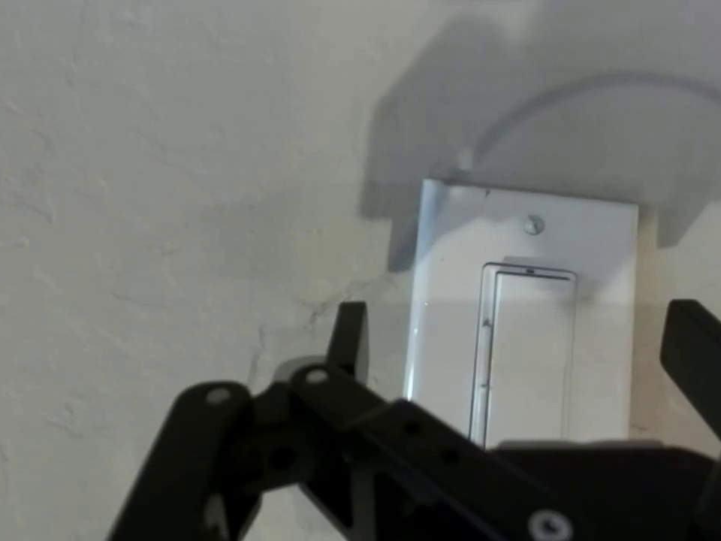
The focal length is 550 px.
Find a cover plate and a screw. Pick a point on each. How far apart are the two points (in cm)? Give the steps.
Cover plate: at (604, 315), depth: about 19.0 cm
Screw: at (532, 225), depth: about 19.0 cm
Offset in the image plane: about 3.9 cm
Depth offset = 19.0 - 19.0 = 0.0 cm
Distance = sqrt(offset in the image plane^2 + depth offset^2) = sqrt(3.9^2 + 0.0^2) = 3.9 cm
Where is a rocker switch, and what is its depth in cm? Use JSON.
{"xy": [531, 353], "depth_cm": 18.3}
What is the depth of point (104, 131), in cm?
18.7
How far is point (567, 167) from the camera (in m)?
0.20
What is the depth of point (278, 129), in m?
0.19
